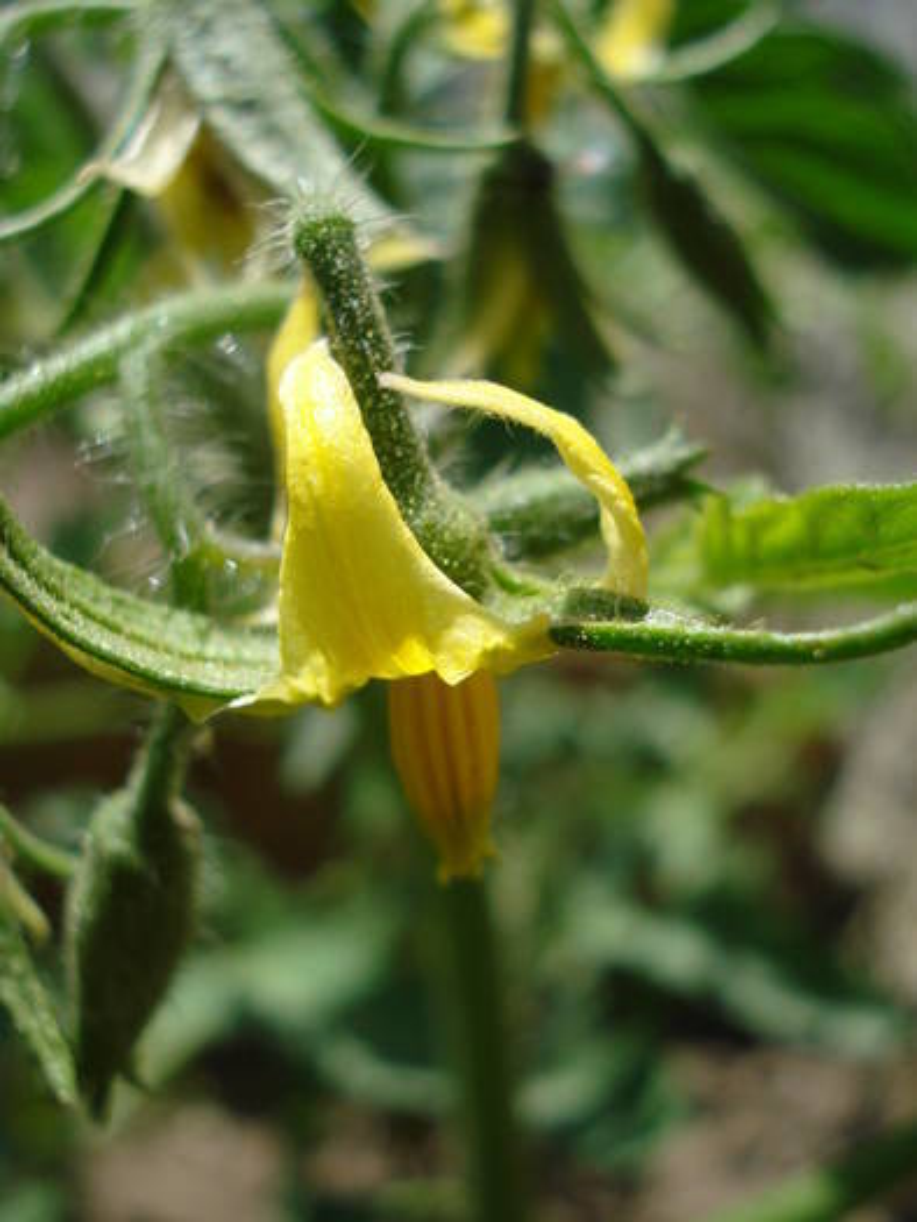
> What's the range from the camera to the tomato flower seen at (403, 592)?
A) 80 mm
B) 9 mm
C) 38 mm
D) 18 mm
A
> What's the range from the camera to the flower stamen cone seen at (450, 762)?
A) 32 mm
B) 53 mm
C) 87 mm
C
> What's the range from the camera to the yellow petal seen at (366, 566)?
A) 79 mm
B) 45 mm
A
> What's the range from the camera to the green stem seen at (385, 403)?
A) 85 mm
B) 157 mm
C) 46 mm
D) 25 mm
A
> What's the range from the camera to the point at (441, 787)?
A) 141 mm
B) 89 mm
B
